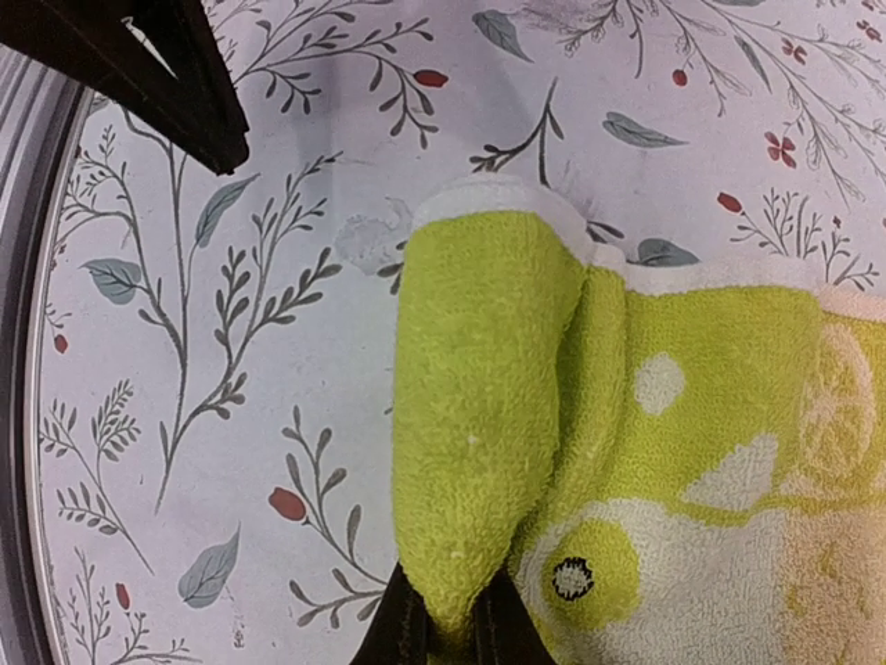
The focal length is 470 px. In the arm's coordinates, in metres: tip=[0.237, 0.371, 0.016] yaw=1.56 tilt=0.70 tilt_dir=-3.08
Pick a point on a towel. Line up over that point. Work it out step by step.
Towel: at (651, 439)
Spot straight below the gripper: (451, 570)
Error right in the image: about 0.042 m
Error up in the image: about 0.027 m
Image right, in the arm's axes = (cos(yaw), sin(yaw)) = (cos(1.56), sin(1.56)) = (0.011, 1.000)
Image up, in the arm's axes = (-sin(yaw), cos(yaw)) = (-1.000, 0.011)
Move = error right * image right + error up * image up = 0.042 * (0.011, 1.000) + 0.027 * (-1.000, 0.011) = (-0.027, 0.042) m
New position = tip + move = (0.237, 0.371) + (-0.027, 0.042) = (0.210, 0.413) m
Distance to move = sqrt((-0.027)^2 + 0.042^2) = 0.050 m
Lined up to begin with (within 0.02 m)? 0.050 >= 0.02, so no
